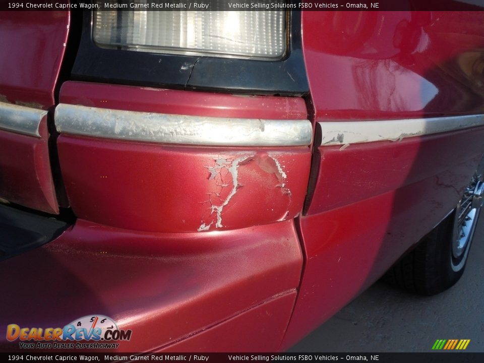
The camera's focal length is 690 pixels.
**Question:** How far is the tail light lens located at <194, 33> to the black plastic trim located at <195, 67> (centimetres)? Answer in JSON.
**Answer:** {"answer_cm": 3}

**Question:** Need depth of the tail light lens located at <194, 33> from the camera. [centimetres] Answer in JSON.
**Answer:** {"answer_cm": 54}

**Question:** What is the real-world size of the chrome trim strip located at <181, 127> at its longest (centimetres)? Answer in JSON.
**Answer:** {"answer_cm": 20}

